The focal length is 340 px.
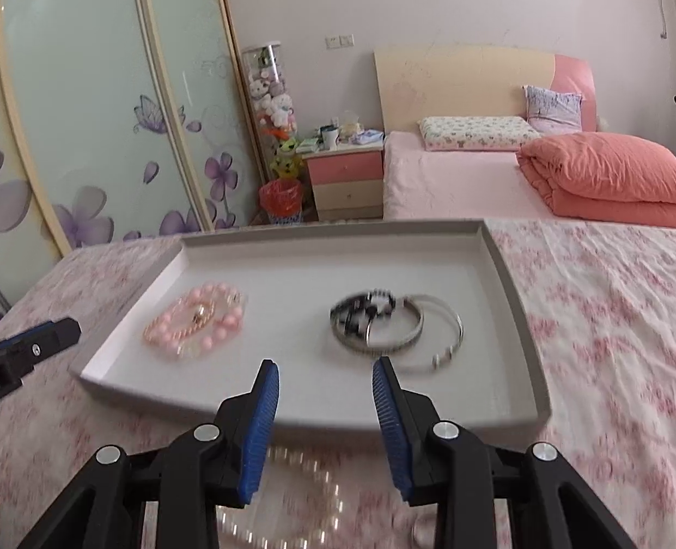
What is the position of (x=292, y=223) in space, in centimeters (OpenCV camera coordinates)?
(-27.0, -30.9, 199.2)

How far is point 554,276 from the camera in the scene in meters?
0.257

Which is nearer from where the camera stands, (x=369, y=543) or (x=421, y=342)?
(x=369, y=543)

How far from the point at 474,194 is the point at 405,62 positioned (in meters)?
1.134

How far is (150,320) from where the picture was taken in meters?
0.288

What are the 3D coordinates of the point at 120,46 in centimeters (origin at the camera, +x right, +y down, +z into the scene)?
(-86.7, -93.9, 91.2)

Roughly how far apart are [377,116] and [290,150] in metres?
0.596

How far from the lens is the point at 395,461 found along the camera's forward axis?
0.076 m

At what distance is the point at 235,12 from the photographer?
5.382 ft

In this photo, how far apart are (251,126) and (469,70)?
4.766 ft

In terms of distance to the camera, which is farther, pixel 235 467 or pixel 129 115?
pixel 129 115

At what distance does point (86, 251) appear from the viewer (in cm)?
49.5

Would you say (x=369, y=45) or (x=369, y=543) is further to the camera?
(x=369, y=45)

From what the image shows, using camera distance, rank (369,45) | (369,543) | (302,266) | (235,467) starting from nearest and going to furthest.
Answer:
(235,467)
(369,543)
(302,266)
(369,45)

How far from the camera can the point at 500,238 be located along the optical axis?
32.2 cm

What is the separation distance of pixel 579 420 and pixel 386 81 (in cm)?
205.4

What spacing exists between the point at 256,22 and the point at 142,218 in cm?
151.6

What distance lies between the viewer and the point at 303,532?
12.8 cm

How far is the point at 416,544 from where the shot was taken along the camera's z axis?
116 millimetres

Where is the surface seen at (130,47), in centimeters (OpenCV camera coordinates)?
(-85.5, -96.4, 96.5)

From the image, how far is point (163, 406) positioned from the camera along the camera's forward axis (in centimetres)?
17.0

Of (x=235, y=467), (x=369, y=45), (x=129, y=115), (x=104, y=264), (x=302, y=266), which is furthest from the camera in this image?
(x=369, y=45)

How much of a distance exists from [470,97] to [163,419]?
7.030 ft
